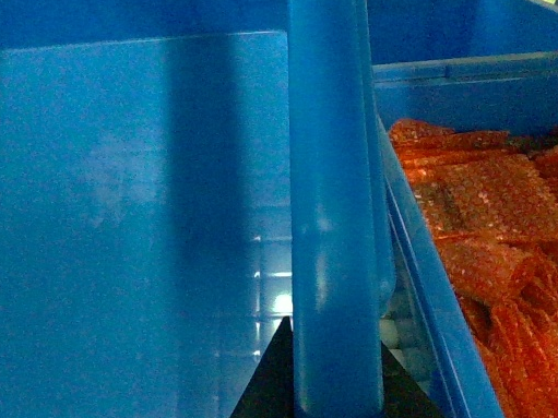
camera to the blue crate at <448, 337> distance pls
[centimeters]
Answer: The camera is 22 centimeters from the blue crate at <448, 337>.
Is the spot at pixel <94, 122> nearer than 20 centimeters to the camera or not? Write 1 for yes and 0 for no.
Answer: 0
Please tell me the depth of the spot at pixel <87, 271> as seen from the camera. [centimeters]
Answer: Depth: 25 centimeters.
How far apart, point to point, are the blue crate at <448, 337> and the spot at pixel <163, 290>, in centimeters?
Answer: That's roughly 16 centimeters.
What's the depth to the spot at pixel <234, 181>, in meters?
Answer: Its depth is about 0.26 meters.
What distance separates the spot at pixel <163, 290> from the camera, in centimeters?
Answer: I'd say 24 centimeters.
